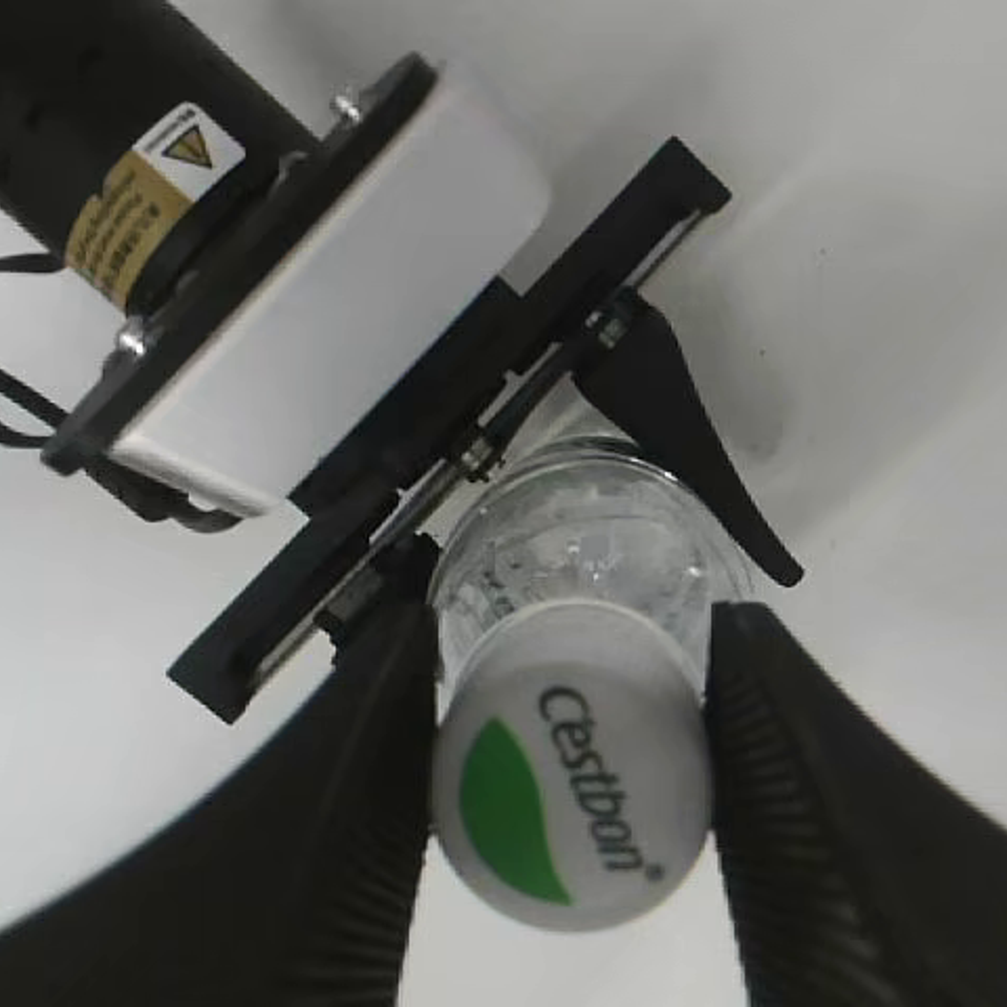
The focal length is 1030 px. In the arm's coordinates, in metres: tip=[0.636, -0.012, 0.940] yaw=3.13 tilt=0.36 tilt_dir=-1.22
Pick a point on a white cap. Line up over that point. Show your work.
White cap: at (569, 791)
Going straight down, the gripper lands at: (576, 680)
Error right in the image ≈ 0.001 m
Error up in the image ≈ -0.007 m
Image right, in the arm's axes = (cos(yaw), sin(yaw)) = (cos(3.13), sin(3.13)) = (-1.000, 0.012)
Image up, in the arm's axes = (-sin(yaw), cos(yaw)) = (-0.012, -1.000)
Move = error right · image right + error up · image up = 0.001 · (-1.000, 0.012) + (-0.007) · (-0.012, -1.000) = (-0.001, 0.007) m
Goal = tip + move = (0.636, -0.012) + (-0.001, 0.007) = (0.635, -0.005) m
Distance to move = √((-0.001)² + 0.007²) = 0.007 m
Lined up before the move (within 0.02 m)? 0.007 < 0.02, so yes
